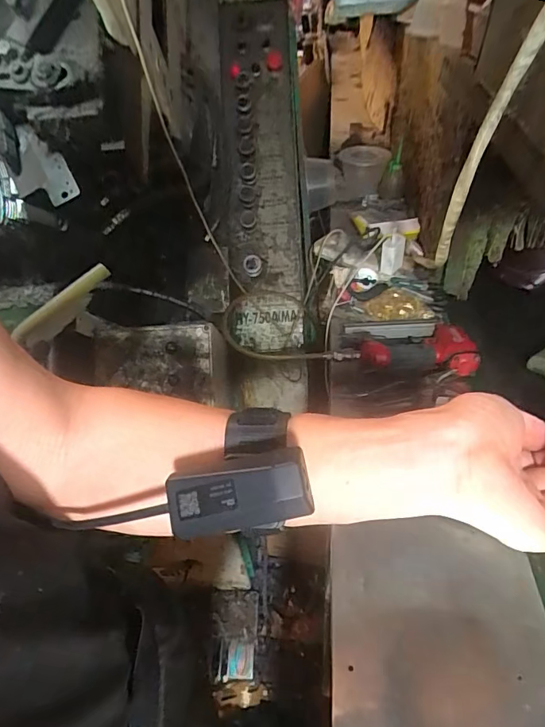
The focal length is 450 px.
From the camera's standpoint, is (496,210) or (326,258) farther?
(326,258)

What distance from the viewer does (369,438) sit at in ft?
0.729

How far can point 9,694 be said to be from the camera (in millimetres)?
178

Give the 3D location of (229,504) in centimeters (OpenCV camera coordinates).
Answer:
(-1.8, 6.0, 18.5)

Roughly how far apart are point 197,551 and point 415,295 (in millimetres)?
801

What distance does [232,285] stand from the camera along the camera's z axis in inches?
48.16

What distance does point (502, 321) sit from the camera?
102.7cm

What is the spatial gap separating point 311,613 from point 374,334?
2.935ft

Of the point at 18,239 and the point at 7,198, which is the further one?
the point at 18,239

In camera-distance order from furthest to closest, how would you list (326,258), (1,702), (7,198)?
(326,258)
(7,198)
(1,702)

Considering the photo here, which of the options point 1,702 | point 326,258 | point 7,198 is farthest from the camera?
point 326,258

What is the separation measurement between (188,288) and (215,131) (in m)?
0.807

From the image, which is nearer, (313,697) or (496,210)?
(496,210)

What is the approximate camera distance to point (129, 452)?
0.792 ft

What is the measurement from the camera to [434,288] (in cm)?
95.3

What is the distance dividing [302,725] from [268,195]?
1.957 m

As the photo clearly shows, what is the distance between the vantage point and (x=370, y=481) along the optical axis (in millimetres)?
214

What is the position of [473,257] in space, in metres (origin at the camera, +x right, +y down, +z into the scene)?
(0.389, -0.202, 0.875)

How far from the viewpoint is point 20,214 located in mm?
712

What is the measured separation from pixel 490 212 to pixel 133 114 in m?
0.662

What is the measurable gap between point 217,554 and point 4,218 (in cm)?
85.0

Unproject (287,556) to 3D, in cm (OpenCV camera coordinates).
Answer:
(4.7, 60.7, 136.8)

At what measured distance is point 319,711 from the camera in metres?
1.052
